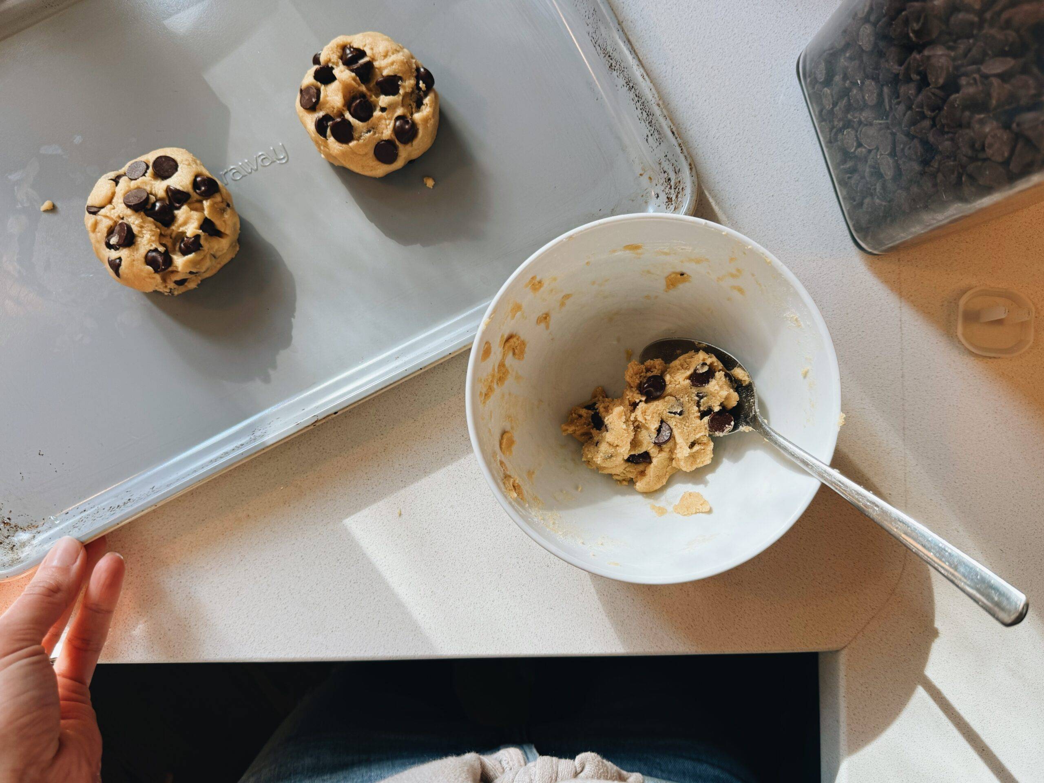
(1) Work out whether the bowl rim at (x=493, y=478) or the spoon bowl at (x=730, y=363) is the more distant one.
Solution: the spoon bowl
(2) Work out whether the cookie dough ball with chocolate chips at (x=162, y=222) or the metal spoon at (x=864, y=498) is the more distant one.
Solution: the cookie dough ball with chocolate chips
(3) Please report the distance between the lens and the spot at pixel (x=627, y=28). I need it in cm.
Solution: roughly 37.5 centimetres
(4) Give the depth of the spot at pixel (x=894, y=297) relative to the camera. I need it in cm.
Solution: roughly 35.7 centimetres
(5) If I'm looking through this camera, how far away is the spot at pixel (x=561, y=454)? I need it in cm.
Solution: roughly 33.5 centimetres
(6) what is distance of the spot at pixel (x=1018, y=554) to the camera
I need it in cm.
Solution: roughly 34.5 centimetres
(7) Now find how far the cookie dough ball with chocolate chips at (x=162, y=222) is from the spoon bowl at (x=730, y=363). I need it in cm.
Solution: roughly 29.1 centimetres
